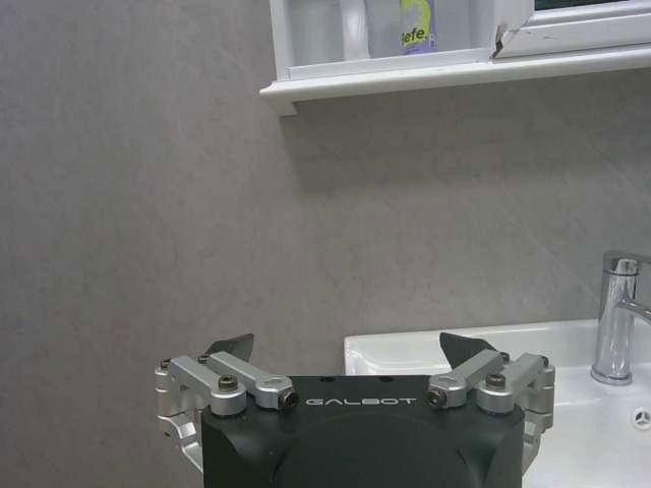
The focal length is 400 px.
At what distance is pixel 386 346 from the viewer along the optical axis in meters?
0.649

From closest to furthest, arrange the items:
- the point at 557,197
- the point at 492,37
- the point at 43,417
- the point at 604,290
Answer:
the point at 492,37
the point at 604,290
the point at 557,197
the point at 43,417

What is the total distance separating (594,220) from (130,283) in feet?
2.536

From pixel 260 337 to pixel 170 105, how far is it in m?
0.411

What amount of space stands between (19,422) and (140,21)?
0.749 meters

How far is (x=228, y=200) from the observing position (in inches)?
25.85

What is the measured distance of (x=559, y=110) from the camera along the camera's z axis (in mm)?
606

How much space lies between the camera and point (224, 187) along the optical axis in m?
0.654

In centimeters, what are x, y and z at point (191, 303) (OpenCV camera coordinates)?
(-23.3, 9.3, 68.7)

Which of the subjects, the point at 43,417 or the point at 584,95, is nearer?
the point at 584,95

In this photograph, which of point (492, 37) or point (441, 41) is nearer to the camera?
point (492, 37)

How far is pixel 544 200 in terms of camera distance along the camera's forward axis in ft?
2.059

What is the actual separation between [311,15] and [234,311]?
1.599 ft

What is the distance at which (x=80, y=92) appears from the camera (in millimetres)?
645

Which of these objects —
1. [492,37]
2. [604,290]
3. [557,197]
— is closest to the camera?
[492,37]

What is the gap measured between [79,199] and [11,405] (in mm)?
416

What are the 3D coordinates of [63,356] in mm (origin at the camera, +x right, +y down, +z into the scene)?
(-477, 194, 717)

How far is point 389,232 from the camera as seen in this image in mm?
648

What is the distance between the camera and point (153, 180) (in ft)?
2.163

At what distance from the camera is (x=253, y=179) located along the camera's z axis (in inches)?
25.54

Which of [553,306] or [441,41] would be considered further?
[553,306]

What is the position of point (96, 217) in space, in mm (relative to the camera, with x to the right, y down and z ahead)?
(-392, -55, 675)

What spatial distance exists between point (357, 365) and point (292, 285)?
16.8 centimetres
